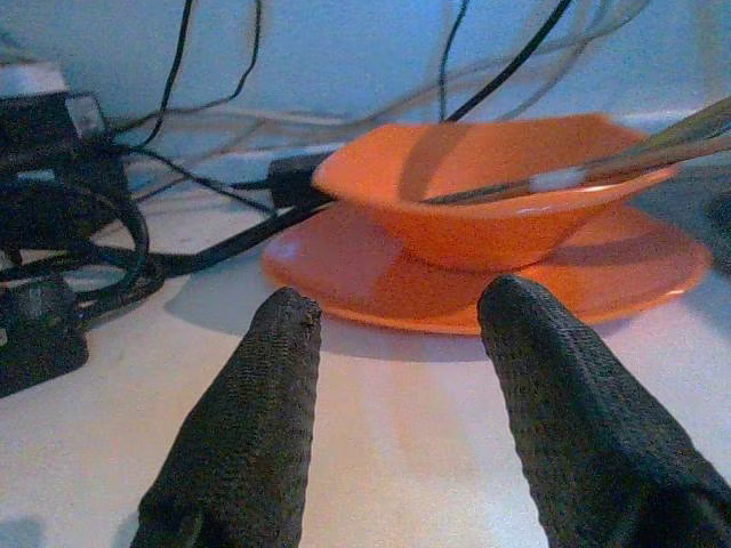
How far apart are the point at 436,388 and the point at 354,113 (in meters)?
0.307

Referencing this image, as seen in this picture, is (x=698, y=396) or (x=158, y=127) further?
(x=158, y=127)

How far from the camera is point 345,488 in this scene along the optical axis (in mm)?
147

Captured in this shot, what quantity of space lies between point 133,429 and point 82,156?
285 mm

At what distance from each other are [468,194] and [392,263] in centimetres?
6.3

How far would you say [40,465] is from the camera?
16.9 centimetres

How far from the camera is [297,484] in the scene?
73mm

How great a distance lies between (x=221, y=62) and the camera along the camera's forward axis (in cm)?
40.0

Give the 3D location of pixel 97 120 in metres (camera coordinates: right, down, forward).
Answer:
(-0.232, -0.132, 0.391)

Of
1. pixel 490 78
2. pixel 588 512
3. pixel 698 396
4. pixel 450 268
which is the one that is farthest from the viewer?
pixel 490 78

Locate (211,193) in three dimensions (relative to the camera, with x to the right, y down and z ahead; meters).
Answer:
(-0.147, -0.076, 0.430)

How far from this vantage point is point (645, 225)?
0.273 metres

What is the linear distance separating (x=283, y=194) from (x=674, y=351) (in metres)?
0.304

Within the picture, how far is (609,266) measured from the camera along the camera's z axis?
24.7 cm

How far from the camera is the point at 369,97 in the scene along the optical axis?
41.2 centimetres

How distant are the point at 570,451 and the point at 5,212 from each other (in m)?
0.409

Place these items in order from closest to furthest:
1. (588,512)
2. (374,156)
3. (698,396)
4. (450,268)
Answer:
(588,512)
(698,396)
(450,268)
(374,156)

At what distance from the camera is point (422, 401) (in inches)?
7.03

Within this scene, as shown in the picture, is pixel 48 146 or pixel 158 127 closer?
pixel 48 146

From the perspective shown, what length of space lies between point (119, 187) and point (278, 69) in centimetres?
17.5

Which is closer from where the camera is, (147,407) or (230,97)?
(147,407)

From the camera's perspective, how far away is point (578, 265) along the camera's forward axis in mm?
254

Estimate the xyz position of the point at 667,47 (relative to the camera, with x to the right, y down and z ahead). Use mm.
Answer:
(259, -198, 398)
